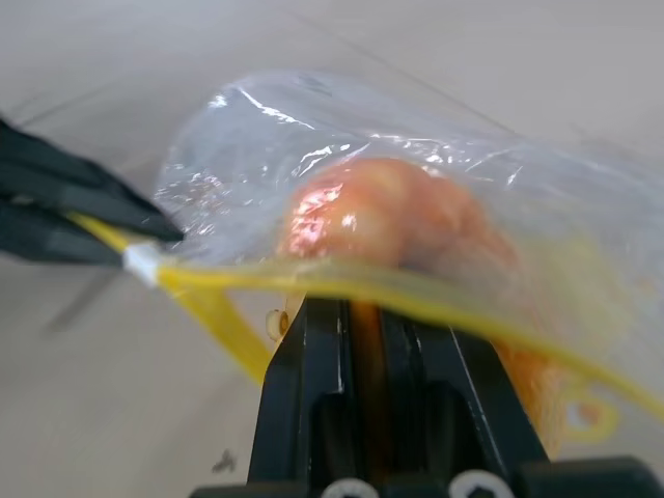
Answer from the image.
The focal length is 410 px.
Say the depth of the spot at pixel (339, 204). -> Maybe 0.088 metres.
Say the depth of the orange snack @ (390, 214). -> Maybe 0.088 metres.
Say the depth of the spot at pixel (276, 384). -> Maybe 0.063 metres.
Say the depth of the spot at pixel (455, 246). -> Maybe 0.096 metres.
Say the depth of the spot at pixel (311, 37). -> Maybe 0.327 metres.
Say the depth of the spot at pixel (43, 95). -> Maybe 0.326 metres.
